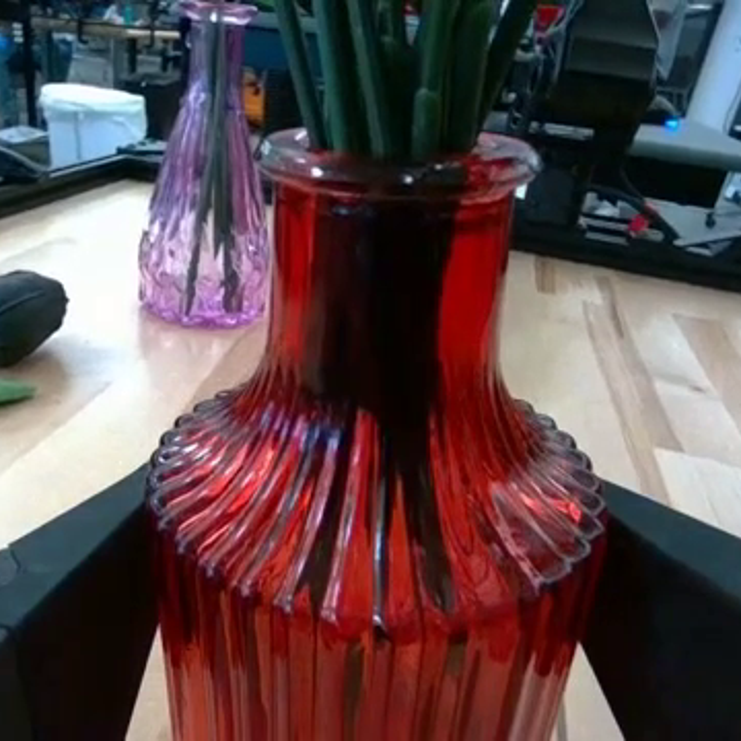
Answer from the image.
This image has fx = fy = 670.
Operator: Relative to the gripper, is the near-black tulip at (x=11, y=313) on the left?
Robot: Yep.
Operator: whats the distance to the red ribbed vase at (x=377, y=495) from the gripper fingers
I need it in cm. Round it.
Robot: 4 cm.
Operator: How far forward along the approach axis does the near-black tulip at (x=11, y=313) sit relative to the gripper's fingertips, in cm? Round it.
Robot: 16 cm.
